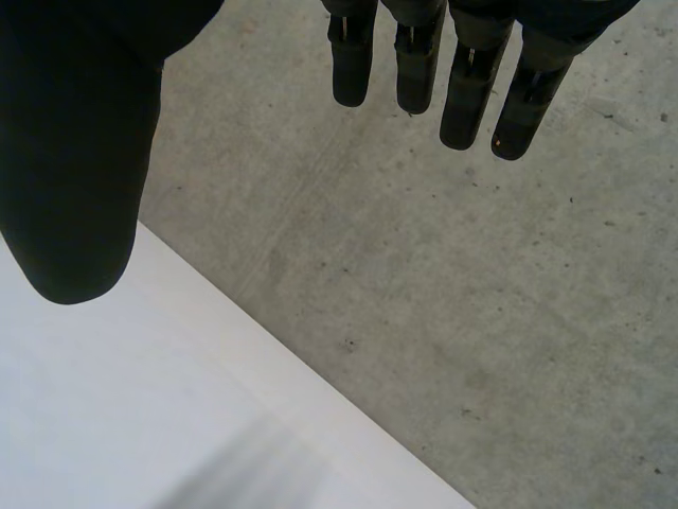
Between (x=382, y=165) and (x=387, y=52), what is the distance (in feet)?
0.58

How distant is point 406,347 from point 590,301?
10.53 inches

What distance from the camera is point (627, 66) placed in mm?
558

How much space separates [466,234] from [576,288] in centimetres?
16.7

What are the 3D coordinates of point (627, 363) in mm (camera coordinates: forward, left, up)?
(562, -398, -153)

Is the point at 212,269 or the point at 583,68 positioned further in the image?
the point at 212,269

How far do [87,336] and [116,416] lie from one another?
112 millimetres

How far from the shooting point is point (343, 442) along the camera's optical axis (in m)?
0.56

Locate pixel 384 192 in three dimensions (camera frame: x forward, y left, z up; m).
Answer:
(0.658, -0.077, 0.092)

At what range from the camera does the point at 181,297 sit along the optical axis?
0.64m

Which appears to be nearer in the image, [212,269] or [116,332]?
[116,332]

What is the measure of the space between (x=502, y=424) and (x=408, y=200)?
14.20 inches

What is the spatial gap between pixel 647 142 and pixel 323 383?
578mm

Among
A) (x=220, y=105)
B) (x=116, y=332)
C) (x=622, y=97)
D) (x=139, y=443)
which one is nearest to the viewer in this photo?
(x=139, y=443)

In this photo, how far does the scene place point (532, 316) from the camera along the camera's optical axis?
0.60m

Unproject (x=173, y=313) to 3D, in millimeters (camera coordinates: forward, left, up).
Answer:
(587, 228, -88)

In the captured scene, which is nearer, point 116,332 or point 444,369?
point 116,332

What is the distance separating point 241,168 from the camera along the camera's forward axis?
0.73m

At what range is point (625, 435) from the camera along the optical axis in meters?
0.56

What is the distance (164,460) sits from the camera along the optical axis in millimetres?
365

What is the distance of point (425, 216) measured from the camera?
64.0cm

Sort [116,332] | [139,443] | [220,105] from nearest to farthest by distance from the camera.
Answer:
[139,443], [116,332], [220,105]

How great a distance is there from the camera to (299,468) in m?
0.46
